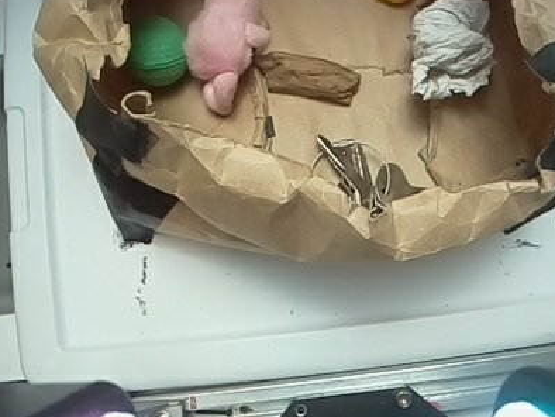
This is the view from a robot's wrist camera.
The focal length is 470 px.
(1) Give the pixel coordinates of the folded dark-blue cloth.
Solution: No folded dark-blue cloth in this image.
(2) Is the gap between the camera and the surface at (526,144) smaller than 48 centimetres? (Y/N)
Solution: Y.
